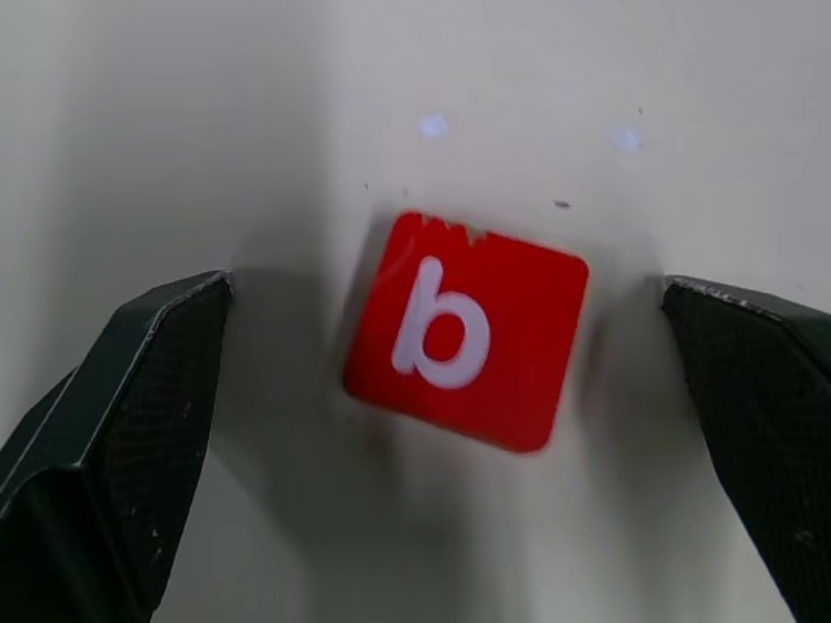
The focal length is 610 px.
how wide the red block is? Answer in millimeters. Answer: 31 millimeters
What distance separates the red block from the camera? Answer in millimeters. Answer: 90 millimeters
